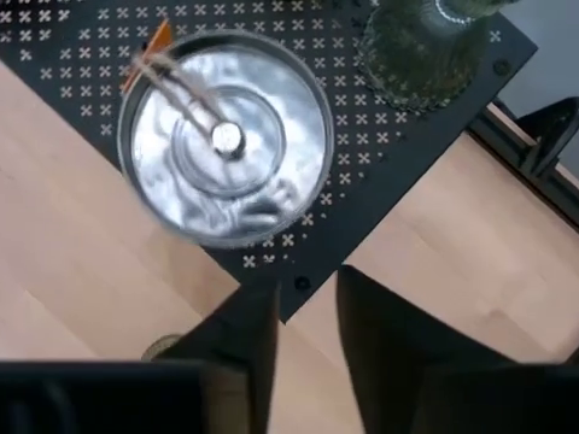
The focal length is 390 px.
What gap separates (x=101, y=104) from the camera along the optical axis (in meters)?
0.221

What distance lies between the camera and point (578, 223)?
1.178 feet

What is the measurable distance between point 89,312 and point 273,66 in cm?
28.6

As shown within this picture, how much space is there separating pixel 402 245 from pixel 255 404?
31.9 centimetres

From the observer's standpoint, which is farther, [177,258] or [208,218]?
[177,258]

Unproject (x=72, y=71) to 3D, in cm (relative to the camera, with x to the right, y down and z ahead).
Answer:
(-12.5, -8.4, 22.0)

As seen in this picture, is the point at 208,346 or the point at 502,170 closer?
the point at 208,346

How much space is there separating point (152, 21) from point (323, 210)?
0.147 meters

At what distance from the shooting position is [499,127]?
0.350m

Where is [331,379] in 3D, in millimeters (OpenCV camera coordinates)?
(38, 150, 363)

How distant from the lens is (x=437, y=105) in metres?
0.224

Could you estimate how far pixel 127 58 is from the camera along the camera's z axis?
22.1 centimetres

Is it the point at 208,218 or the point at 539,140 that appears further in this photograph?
the point at 539,140

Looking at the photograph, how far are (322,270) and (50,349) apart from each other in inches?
11.21

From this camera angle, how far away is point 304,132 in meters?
0.201

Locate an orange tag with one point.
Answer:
(161, 37)

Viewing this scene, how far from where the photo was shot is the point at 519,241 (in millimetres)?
370

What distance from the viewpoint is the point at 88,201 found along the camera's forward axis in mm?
353
